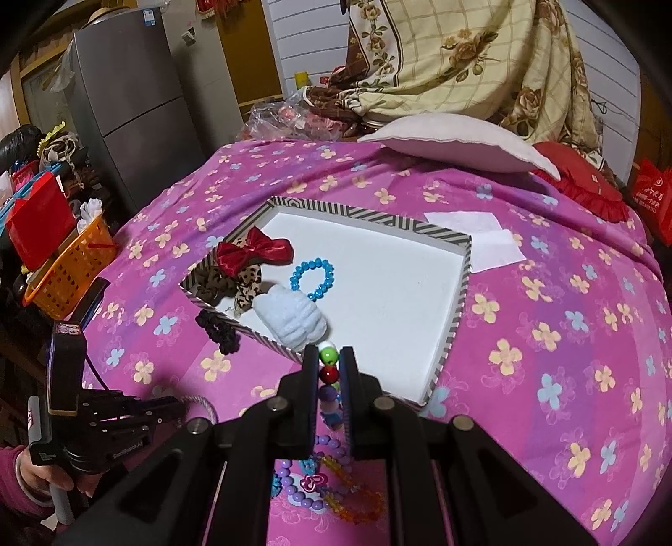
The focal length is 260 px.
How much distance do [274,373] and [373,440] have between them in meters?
0.203

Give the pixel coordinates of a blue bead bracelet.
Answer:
(313, 277)

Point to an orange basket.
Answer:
(72, 265)

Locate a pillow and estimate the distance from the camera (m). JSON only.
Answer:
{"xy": [458, 143], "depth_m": 0.384}

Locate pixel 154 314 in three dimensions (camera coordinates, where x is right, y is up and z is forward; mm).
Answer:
(-263, -42, 334)

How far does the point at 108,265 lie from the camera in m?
0.453

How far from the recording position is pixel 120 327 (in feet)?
1.081

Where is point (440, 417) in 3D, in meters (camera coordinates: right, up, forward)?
(0.105, -0.117, 0.194)

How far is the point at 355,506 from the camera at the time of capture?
0.154 meters

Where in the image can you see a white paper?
[475, 240]

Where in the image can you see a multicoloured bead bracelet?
(328, 374)

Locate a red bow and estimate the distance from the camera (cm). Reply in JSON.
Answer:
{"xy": [256, 252], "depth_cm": 34.3}

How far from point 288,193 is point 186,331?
0.336m

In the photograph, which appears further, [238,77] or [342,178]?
[238,77]

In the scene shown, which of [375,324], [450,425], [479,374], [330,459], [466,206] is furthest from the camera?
[466,206]

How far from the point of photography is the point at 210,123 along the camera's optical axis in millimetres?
1392

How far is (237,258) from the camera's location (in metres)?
0.325

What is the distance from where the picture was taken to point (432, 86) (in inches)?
25.16

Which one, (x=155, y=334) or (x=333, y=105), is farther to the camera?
(x=333, y=105)

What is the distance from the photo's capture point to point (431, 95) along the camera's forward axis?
2.108ft

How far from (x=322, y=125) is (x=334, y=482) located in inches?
37.96

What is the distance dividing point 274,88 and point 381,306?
1.348 m

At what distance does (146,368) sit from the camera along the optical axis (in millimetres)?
273
